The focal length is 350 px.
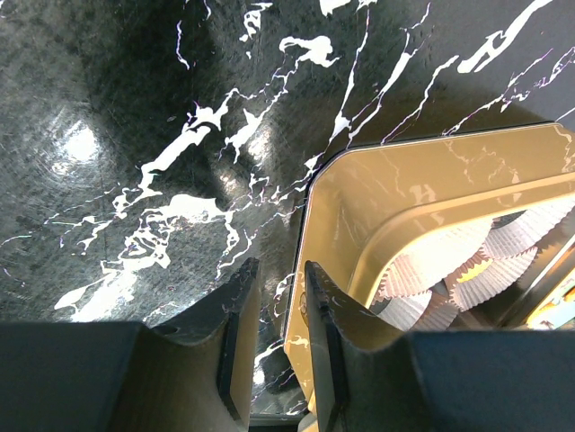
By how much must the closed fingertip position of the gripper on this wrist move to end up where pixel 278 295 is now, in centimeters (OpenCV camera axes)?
(-0.5, 2.7, 6.6)

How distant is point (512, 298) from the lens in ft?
0.91

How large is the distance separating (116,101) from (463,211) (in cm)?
12.8

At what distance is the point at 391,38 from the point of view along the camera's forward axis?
0.13 meters

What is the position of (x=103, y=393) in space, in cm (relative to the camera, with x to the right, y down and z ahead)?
(-1.7, 1.6, 3.1)

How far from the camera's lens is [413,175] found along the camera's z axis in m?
0.15

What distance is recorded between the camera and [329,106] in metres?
0.14

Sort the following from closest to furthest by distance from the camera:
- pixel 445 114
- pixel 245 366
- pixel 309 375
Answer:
pixel 245 366 → pixel 445 114 → pixel 309 375

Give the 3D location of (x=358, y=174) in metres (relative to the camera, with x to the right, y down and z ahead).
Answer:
(0.030, -0.019, 0.150)

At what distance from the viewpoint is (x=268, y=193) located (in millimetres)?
158

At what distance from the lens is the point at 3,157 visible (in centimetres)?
10.7

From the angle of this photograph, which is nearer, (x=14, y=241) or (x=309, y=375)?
(x=14, y=241)

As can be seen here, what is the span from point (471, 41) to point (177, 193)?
13.9cm

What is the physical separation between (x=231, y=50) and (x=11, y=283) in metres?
0.12

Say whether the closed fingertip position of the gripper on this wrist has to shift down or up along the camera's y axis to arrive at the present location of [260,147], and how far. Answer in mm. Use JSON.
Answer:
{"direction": "up", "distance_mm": 48}

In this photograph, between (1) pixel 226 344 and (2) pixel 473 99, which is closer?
(1) pixel 226 344

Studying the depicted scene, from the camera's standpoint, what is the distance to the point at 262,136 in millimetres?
138

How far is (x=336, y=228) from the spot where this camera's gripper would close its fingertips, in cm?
2.7

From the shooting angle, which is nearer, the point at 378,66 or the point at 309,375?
the point at 378,66

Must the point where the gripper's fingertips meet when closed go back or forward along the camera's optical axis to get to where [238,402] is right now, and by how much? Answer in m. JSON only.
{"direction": "back", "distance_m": 0.061}

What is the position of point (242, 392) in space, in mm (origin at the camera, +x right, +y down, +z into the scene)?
(-13, 47, 94)

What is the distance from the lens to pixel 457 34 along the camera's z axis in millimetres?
144

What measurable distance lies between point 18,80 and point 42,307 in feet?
0.32

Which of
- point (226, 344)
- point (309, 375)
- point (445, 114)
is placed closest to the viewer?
point (226, 344)

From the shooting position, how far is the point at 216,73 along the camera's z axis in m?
0.12

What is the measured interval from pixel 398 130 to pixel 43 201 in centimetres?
14.9

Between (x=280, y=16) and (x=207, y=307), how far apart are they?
0.09 metres
